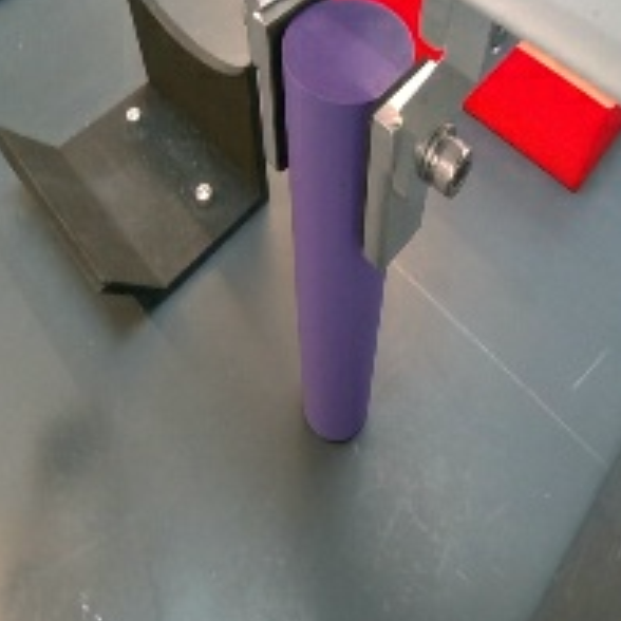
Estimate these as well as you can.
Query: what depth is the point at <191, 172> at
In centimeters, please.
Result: 30.1 centimeters
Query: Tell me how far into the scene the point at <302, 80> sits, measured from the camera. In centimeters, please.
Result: 12.4 centimeters
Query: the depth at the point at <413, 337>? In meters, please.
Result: 0.258 meters
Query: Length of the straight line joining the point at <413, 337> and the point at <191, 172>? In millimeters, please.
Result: 153 millimeters
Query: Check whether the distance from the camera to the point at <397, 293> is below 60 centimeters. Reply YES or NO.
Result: YES
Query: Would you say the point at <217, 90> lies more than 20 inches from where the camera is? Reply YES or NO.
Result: NO
